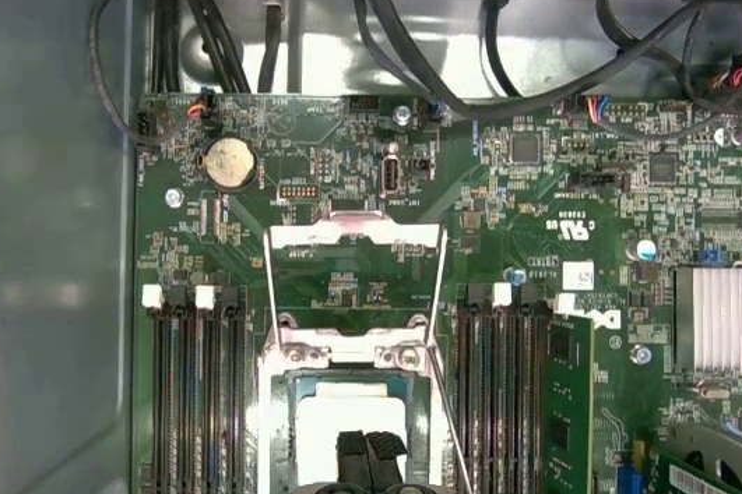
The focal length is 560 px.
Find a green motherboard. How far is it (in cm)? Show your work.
Pixel: (569, 225)
Edge pixels: (135, 315), (680, 317)
Apparent size = sqrt((680 - 135)^2 + (317 - 315)^2) = 545 px
Physical size: about 22.7 cm
Distance = focal length * physical size / apparent size = 560 * 22.7 / 545 = 23.3 cm
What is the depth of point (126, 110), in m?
0.224
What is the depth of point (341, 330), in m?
0.230
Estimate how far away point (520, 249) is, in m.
0.231
